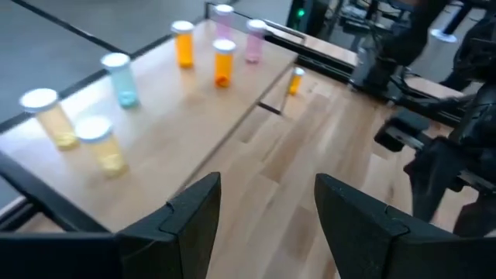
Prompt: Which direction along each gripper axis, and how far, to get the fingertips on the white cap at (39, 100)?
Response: left: 198 mm, then up: 14 mm, then forward: 123 mm

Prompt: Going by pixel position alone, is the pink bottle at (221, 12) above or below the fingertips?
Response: above

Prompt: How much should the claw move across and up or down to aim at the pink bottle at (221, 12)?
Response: left: 56 mm, then up: 113 mm

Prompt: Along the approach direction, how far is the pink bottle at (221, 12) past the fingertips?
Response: 343 mm

